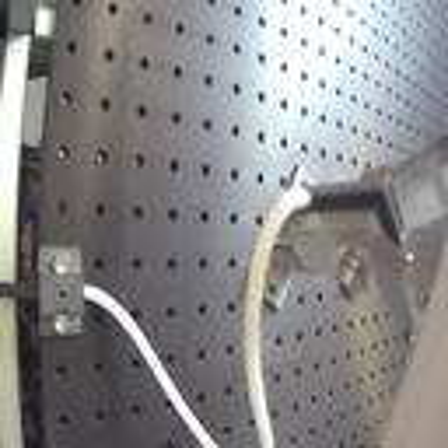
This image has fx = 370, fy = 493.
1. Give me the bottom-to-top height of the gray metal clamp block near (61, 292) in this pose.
The gray metal clamp block near (61, 292) rises 1.9 centimetres from the table.
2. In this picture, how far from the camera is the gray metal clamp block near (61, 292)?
The distance between the lens and the gray metal clamp block near (61, 292) is 18.7 centimetres.
